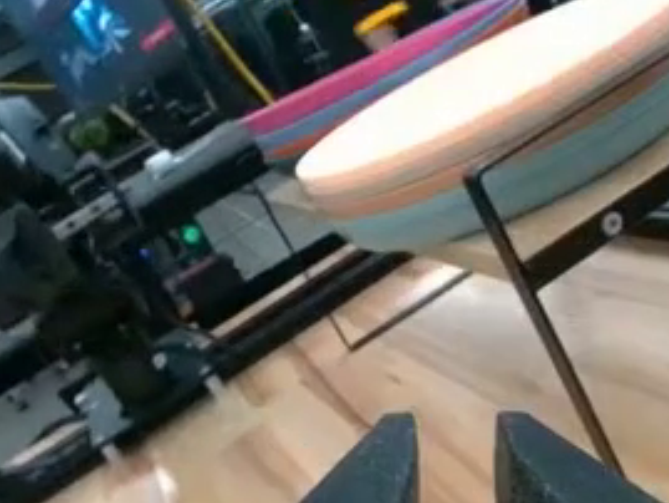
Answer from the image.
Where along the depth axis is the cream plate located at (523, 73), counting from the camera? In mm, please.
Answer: 285
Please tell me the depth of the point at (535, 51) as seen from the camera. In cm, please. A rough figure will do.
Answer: 32
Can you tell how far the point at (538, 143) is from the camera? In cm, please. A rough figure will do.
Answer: 26
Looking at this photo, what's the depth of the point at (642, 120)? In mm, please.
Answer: 269
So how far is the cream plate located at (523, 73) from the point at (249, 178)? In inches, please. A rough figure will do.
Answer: 38
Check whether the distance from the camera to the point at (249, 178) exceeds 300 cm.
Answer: No
